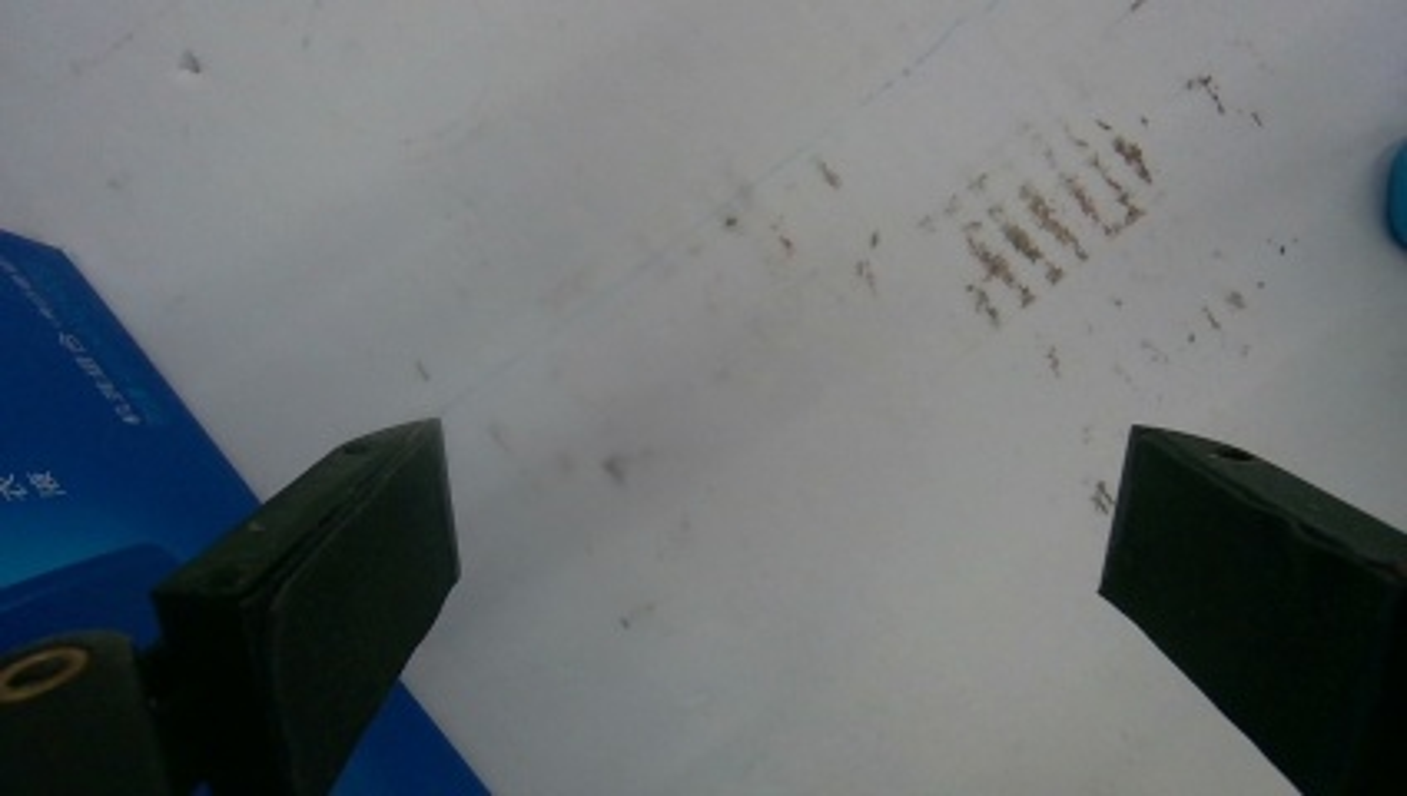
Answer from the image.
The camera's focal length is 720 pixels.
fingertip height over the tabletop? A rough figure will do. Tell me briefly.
The tips are 9 centimeters up.
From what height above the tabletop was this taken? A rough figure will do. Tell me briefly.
The camera is at 20 centimeters.
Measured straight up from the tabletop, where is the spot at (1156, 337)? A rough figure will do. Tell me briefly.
Its height is 0 centimeters.
